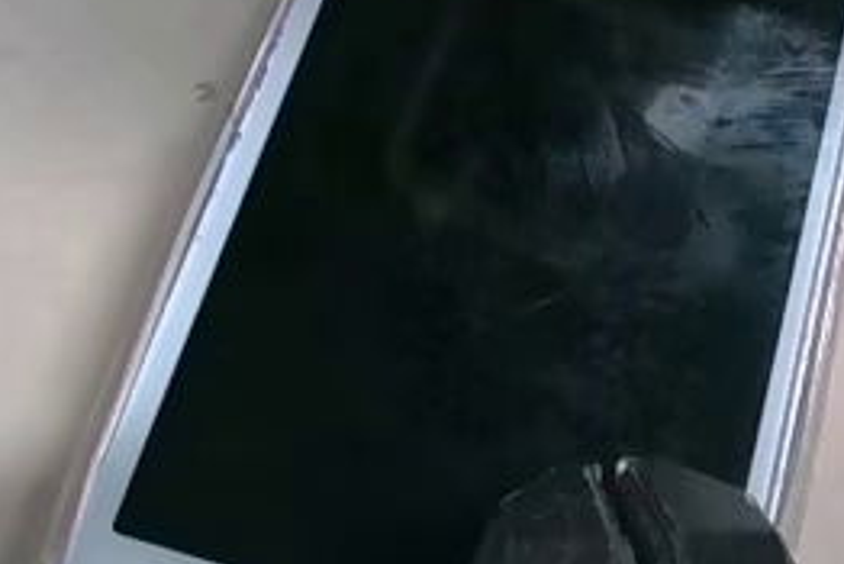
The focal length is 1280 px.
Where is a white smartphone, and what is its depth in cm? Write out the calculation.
Pixel: (523, 211)
Edges: (215, 165), (806, 421)
Apparent size = √((806 - 215)² + (421 - 165)²) = 644 px
True size ≈ 5.8 cm
Distance from the camera = focal length · true size / apparent size = 1280 · 5.8 / 644 = 11.5 cm
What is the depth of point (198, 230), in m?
0.11
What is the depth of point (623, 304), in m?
0.11
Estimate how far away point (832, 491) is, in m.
0.11
